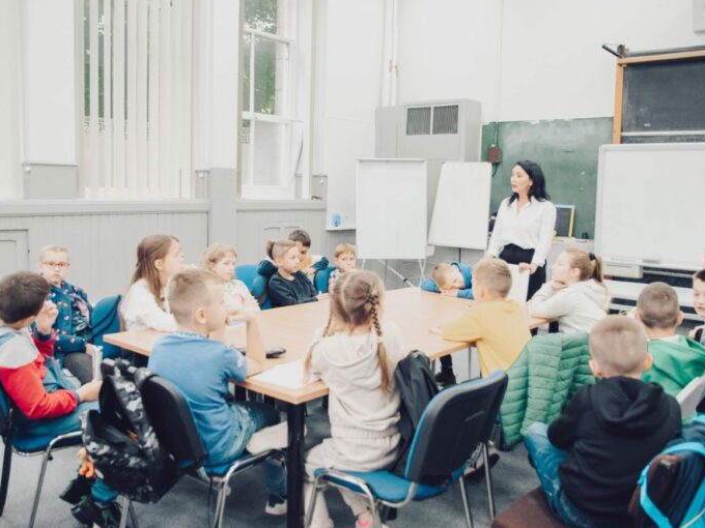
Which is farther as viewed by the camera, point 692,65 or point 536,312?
point 692,65

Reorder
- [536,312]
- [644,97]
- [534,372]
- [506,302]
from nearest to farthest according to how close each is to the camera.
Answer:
[534,372]
[506,302]
[536,312]
[644,97]

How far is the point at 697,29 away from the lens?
5422 millimetres

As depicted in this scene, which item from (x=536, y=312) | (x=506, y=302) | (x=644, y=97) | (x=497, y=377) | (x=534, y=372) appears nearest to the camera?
(x=497, y=377)

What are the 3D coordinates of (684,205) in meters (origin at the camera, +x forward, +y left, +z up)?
(5.17, -2.61, 0.46)

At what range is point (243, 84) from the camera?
19.9 ft

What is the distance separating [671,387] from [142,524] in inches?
79.9

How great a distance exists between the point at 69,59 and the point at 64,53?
52 millimetres

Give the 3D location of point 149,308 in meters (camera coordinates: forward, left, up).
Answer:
(2.87, 0.88, -0.19)

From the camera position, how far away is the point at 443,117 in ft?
22.0

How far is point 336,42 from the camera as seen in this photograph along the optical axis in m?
6.75

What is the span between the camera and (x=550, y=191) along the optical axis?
6288mm

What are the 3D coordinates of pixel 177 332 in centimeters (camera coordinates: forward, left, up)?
(219, 58, -23)

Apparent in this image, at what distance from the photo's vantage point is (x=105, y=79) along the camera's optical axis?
508 centimetres

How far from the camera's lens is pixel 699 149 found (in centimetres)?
508

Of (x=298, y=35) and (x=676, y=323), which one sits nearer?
(x=676, y=323)

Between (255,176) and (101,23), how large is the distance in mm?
2004

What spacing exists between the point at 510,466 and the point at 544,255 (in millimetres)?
1611

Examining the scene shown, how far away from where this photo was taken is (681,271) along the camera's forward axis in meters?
5.30

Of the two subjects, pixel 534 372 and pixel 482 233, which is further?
pixel 482 233

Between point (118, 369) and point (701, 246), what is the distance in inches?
181

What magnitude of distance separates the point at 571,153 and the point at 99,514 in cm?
514

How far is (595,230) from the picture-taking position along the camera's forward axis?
564 centimetres
